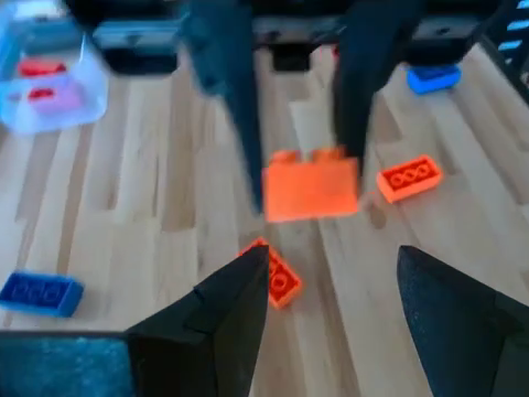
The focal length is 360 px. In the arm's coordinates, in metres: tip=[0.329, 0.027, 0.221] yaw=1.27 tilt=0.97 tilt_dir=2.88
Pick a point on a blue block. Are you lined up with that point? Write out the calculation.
Blue block: at (35, 293)
Where the gripper would land if it went straight down: (333, 385)
Error right in the picture: about -0.277 m
Error up in the picture: about 0.073 m
Picture right, in the arm's axes = (cos(yaw), sin(yaw)) = (cos(1.27), sin(1.27)) = (0.296, 0.955)
Picture up, in the arm's axes = (-sin(yaw), cos(yaw)) = (-0.955, 0.296)
Move = error right * picture right + error up * picture up = -0.277 * (0.296, 0.955) + 0.073 * (-0.955, 0.296) = (-0.152, -0.243) m
Goal = tip + move = (0.329, 0.027) + (-0.152, -0.243) = (0.177, -0.216) m
Length of the move = sqrt((-0.152)^2 + (-0.243)^2) = 0.287 m
Lined up (within 0.02 m)? 0.287 >= 0.02, so no
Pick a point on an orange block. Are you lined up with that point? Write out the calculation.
Orange block: at (412, 176)
Where the gripper would land if it went straight down: (333, 385)
Error right in the picture: about 0.096 m
Error up in the picture: about 0.207 m
Picture right, in the arm's axes = (cos(yaw), sin(yaw)) = (cos(1.27), sin(1.27)) = (0.296, 0.955)
Picture up, in the arm's axes = (-sin(yaw), cos(yaw)) = (-0.955, 0.296)
Move = error right * picture right + error up * picture up = 0.096 * (0.296, 0.955) + 0.207 * (-0.955, 0.296) = (-0.169, 0.153) m
Goal = tip + move = (0.329, 0.027) + (-0.169, 0.153) = (0.160, 0.180) m
Length of the move = sqrt((-0.169)^2 + 0.153^2) = 0.228 m
Lined up (within 0.02 m)? 0.228 >= 0.02, so no
